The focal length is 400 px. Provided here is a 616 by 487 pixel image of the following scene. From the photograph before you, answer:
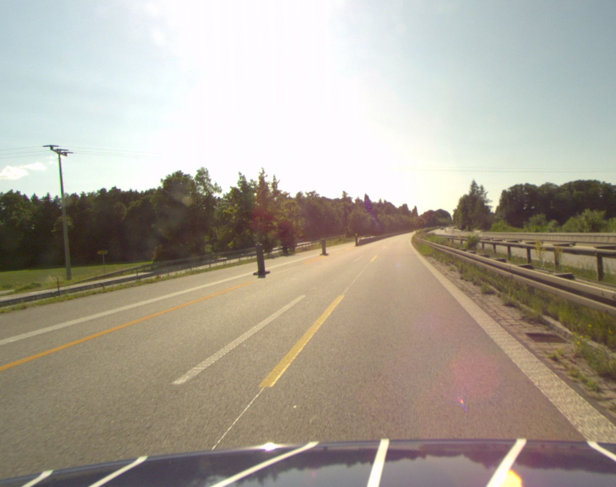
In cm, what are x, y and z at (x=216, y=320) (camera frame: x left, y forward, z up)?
(170, 856, -152)

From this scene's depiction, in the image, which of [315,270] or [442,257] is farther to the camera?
[442,257]

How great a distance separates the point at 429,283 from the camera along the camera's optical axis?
12.3 metres

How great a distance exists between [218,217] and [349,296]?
6040cm

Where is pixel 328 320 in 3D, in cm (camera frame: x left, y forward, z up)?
(-46, 791, -148)

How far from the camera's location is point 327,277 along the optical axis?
1543cm

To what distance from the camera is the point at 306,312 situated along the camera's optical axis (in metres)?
8.81

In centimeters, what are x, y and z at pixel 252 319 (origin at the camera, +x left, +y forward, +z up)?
(100, 836, -150)

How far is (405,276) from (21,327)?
10.7m

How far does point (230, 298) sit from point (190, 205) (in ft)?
182

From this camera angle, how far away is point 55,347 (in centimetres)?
726

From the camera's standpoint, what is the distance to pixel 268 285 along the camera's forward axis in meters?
13.7

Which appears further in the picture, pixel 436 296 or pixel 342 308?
pixel 436 296

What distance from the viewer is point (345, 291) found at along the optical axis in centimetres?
1176

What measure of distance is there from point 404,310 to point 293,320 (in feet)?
7.57

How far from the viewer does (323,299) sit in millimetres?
10356

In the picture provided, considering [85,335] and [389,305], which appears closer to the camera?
[85,335]

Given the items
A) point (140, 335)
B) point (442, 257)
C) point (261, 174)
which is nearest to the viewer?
point (140, 335)

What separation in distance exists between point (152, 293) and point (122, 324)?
476 cm

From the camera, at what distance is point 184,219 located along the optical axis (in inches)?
2541

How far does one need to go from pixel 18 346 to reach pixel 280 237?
3906cm

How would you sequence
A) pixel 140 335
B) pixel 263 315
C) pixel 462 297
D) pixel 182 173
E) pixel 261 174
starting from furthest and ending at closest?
pixel 182 173 > pixel 261 174 > pixel 462 297 > pixel 263 315 > pixel 140 335

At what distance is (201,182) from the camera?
72112 mm
